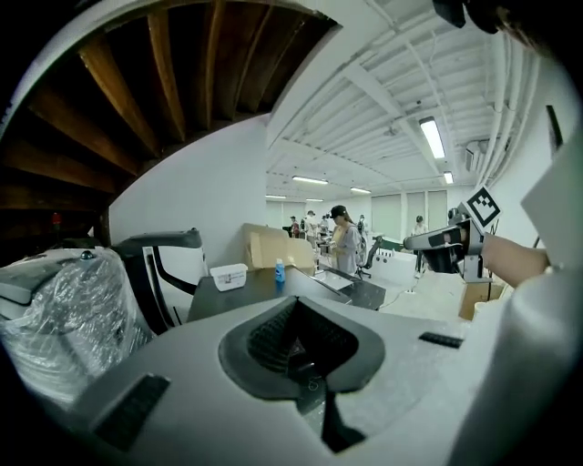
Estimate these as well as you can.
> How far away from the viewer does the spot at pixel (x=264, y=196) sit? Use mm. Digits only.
1577
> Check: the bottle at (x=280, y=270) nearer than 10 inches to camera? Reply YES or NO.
NO
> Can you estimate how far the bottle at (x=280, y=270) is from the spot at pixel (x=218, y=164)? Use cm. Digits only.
125.9
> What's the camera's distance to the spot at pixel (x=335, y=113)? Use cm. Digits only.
146.0
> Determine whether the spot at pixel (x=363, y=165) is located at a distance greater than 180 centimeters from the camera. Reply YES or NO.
YES
